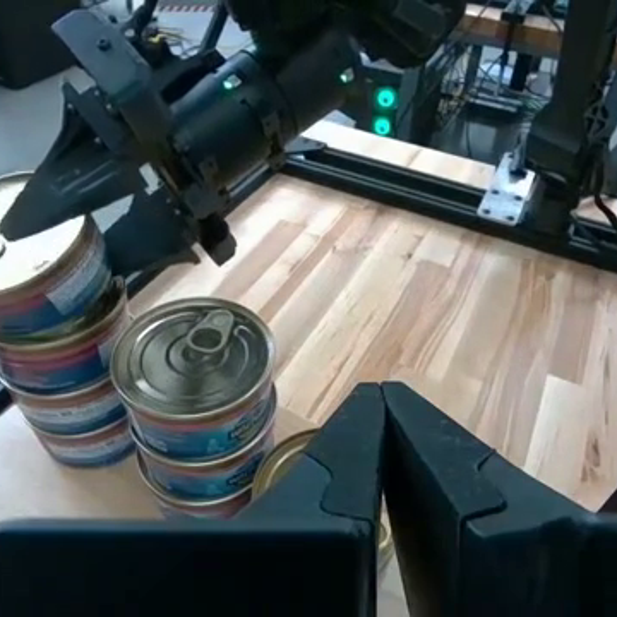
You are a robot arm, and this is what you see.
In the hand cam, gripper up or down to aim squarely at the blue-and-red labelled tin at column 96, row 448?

down

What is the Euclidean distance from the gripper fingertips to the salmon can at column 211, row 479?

0.226 m

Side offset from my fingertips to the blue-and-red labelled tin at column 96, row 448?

left: 0.173 m

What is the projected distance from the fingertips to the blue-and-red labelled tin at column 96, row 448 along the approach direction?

0.226 m

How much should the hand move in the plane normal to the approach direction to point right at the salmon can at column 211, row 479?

left: 0.079 m / down: 0.137 m

